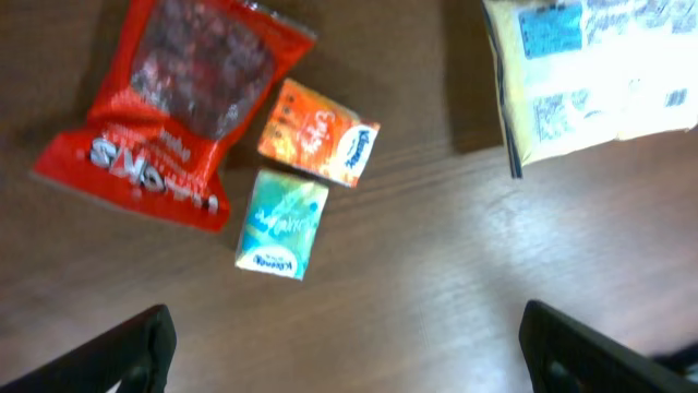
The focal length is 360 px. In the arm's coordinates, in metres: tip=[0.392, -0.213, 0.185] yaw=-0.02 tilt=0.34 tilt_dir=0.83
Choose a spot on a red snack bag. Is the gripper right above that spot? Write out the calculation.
Red snack bag: at (207, 50)
Going straight down, the gripper lands at: (296, 198)
Offset right in the image ~ -0.052 m
Offset up in the image ~ 0.095 m
Image right, in the arm's axes = (cos(yaw), sin(yaw)) = (cos(-0.02), sin(-0.02)) = (1.000, -0.020)
Image up, in the arm's axes = (-sin(yaw), cos(yaw)) = (0.020, 1.000)
Move = offset right * image right + offset up * image up = -0.052 * (1.000, -0.020) + 0.095 * (0.020, 1.000) = (-0.050, 0.096) m
Goal = tip + move = (0.392, -0.213) + (-0.050, 0.096) = (0.342, -0.117) m
Length of the move = sqrt((-0.050)**2 + 0.096**2) = 0.108 m
Lined up (within 0.02 m)? 0.108 >= 0.02, so no
